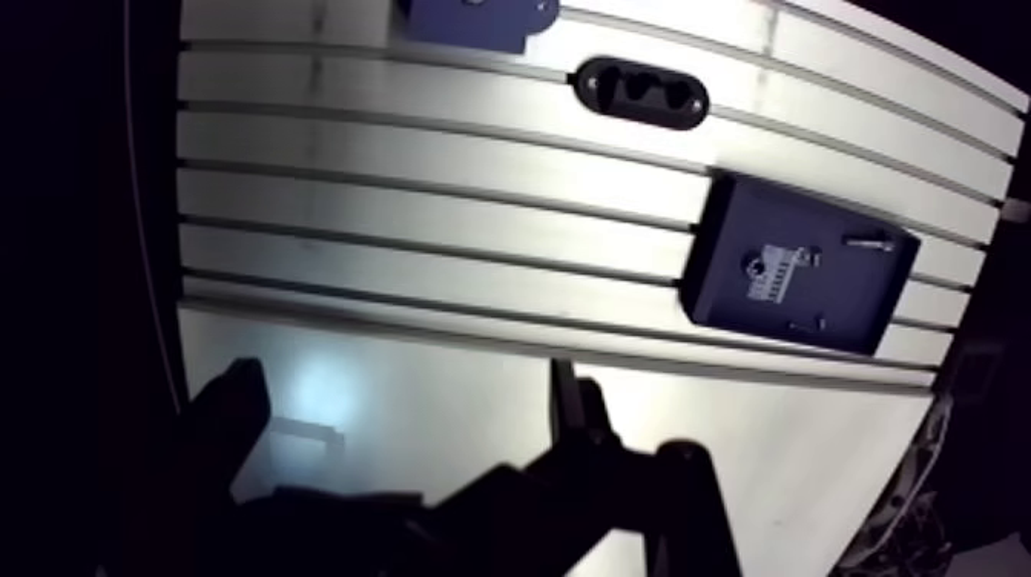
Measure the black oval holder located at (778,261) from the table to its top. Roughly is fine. approx. 3 cm
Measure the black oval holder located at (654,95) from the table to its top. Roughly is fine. approx. 4 cm
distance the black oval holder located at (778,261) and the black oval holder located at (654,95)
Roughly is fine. approx. 19 cm
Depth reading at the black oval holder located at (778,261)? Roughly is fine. approx. 47 cm
